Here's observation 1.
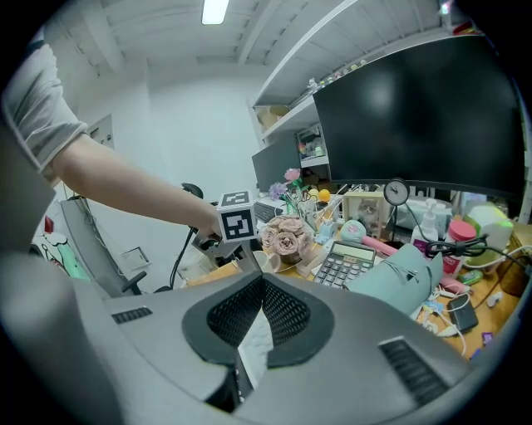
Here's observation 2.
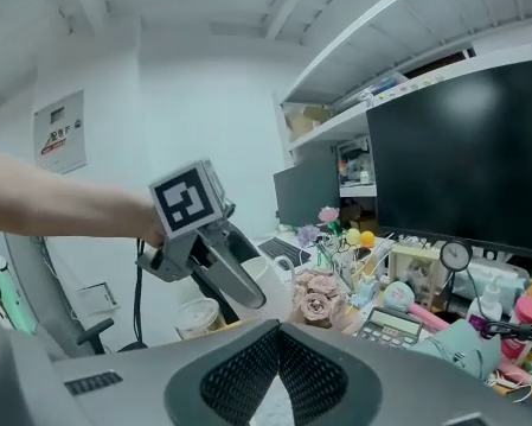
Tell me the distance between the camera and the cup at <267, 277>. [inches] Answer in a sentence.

I'd say 9.3 inches.

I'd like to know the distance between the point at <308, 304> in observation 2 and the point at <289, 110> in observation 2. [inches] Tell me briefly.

Estimated: 61.7 inches.

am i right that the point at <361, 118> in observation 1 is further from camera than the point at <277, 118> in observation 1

no

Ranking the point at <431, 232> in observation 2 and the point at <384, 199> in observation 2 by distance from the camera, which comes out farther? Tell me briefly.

The point at <384, 199> in observation 2, I'd say.

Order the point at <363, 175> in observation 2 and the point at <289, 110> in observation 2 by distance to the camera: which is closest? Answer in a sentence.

Pretty sure it's the point at <363, 175> in observation 2.

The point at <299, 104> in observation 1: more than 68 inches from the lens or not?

no

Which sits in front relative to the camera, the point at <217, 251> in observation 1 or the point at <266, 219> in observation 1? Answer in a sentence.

Pretty sure it's the point at <217, 251> in observation 1.

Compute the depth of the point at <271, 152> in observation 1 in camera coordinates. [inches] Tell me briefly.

About 33.0 inches from the camera.

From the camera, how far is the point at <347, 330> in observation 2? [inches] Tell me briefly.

Around 12.8 inches.

